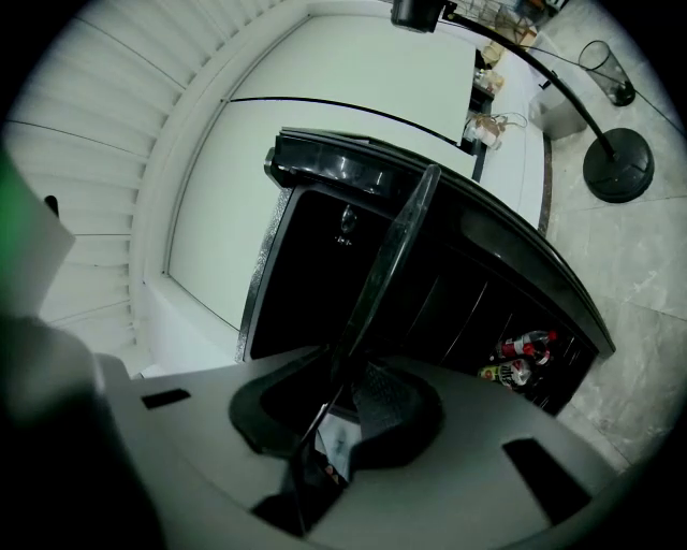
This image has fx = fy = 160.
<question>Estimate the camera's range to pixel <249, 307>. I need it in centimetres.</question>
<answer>about 24.4 centimetres</answer>
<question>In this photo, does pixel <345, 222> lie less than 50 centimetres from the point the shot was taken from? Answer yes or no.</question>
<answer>yes</answer>
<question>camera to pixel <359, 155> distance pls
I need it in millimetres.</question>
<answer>about 144 millimetres</answer>
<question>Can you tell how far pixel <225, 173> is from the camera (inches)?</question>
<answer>about 37.0 inches</answer>
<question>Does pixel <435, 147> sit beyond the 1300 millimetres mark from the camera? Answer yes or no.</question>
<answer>no</answer>
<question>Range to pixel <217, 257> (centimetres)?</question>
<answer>about 101.7 centimetres</answer>
